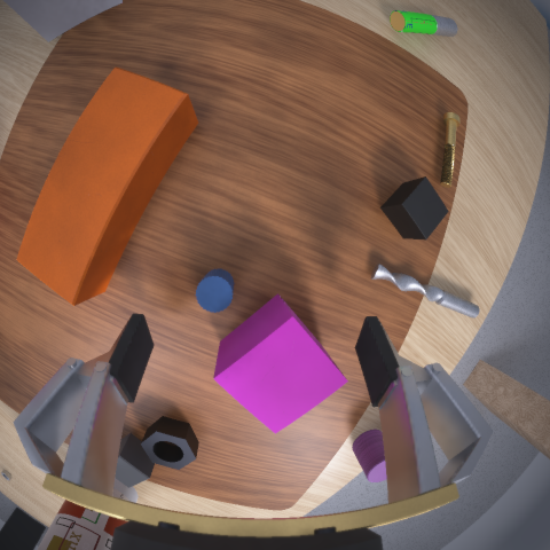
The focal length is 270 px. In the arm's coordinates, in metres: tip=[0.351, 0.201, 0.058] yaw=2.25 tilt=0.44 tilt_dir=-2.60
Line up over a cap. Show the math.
Cap: at (215, 290)
Going straight down, the gripper lands at: (251, 316)
Error right in the image ≈ -0.017 m
Error up in the image ≈ 0.020 m
Image right, in the arm's axes = (cos(yaw), sin(yaw)) = (cos(2.25), sin(2.25)) = (-0.628, 0.778)
Image up, in the arm's axes = (-sin(yaw), cos(yaw)) = (-0.778, -0.628)
Move = error right × image right + error up × image up = -0.017 × (-0.628, 0.778) + 0.020 × (-0.778, -0.628) = (-0.005, -0.026) m
Goal = tip + move = (0.351, 0.201) + (-0.005, -0.026) = (0.346, 0.175) m
Length of the move = √((-0.005)² + (-0.026)²) = 0.026 m
Lined up before moving (within 0.02 m)? 0.026 ≥ 0.02, so no
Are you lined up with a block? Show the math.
Block: at (104, 182)
Going straight down, the gripper lands at: (251, 316)
Error right in the image ≈ -0.066 m
Error up in the image ≈ 0.068 m
Image right, in the arm's axes = (cos(yaw), sin(yaw)) = (cos(2.25), sin(2.25)) = (-0.628, 0.778)
Image up, in the arm's axes = (-sin(yaw), cos(yaw)) = (-0.778, -0.628)
Move = error right × image right + error up × image up = -0.066 × (-0.628, 0.778) + 0.068 × (-0.778, -0.628) = (-0.011, -0.094) m
Goal = tip + move = (0.351, 0.201) + (-0.011, -0.094) = (0.340, 0.107) m
Length of the move = √((-0.011)² + (-0.094)²) = 0.095 m
Lined up (within 0.02 m)? 0.095 ≥ 0.02, so no
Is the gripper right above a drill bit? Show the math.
Drill bit: at (427, 291)
Going straight down, the gripper lands at: (251, 316)
Error right in the image ≈ 0.108 m
Error up in the image ≈ 0.014 m
Image right, in the arm's axes = (cos(yaw), sin(yaw)) = (cos(2.25), sin(2.25)) = (-0.628, 0.778)
Image up, in the arm's axes = (-sin(yaw), cos(yaw)) = (-0.778, -0.628)
Move = error right × image right + error up × image up = 0.108 × (-0.628, 0.778) + 0.014 × (-0.778, -0.628) = (-0.079, 0.075) m
Goal = tip + move = (0.351, 0.201) + (-0.079, 0.075) = (0.272, 0.276) m
Length of the move = √((-0.079)² + 0.075²) = 0.109 m
Lined up (within 0.02 m)? 0.109 ≥ 0.02, so no
